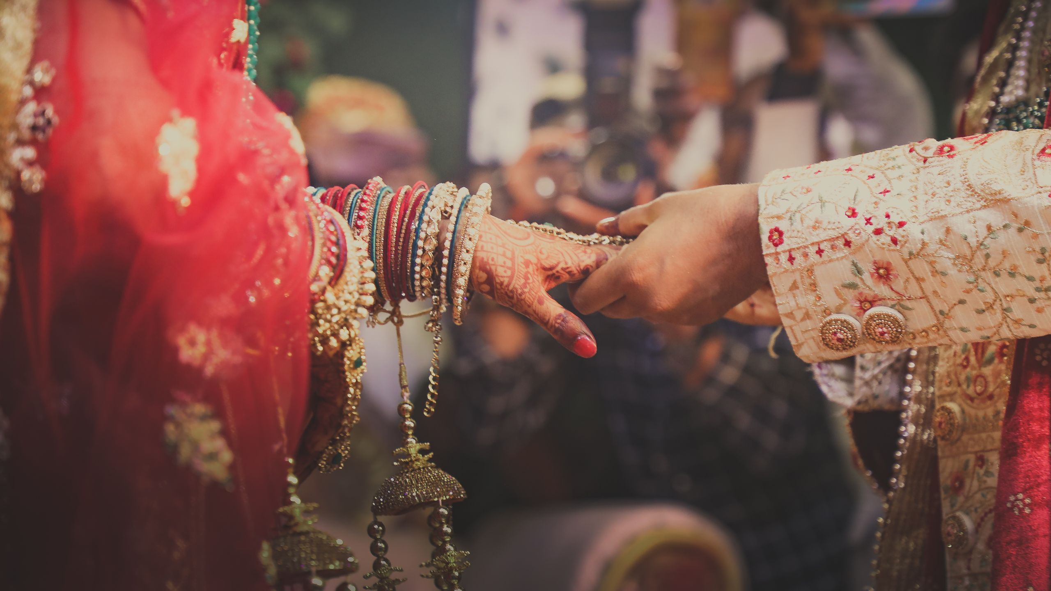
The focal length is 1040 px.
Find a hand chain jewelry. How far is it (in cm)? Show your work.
Pixel: (575, 236)
Edges: (508, 222), (629, 243)
Span in pixels = √((629 - 508)² + (243 - 222)²) = 123 px
Real span ≈ 7.1 cm
Depth = focal length · real span / span in pixels = 1040 · 7.1 / 123 = 60.0 cm
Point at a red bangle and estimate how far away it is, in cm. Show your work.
Pixel: (408, 240)
Edges: (402, 298), (418, 181)
Span in pixels = √((418 - 402)² + (298 - 181)²) = 118 px
Real span ≈ 5.9 cm
Depth = focal length · real span / span in pixels = 1040 · 5.9 / 118 = 52.0 cm
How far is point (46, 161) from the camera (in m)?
0.396
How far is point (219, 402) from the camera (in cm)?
41.1
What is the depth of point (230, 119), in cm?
42.8
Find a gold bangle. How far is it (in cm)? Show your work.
Pixel: (468, 250)
Edges: (454, 322), (483, 183)
Span in pixels = √((483 - 454)² + (322 - 183)²) = 142 px
Real span ≈ 7.1 cm
Depth = focal length · real span / span in pixels = 1040 · 7.1 / 142 = 52.0 cm
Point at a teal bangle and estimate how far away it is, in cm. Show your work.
Pixel: (417, 243)
Edges: (409, 300), (427, 189)
Span in pixels = √((427 - 409)² + (300 - 189)²) = 112 px
Real span ≈ 5.6 cm
Depth = focal length · real span / span in pixels = 1040 · 5.6 / 112 = 52.0 cm
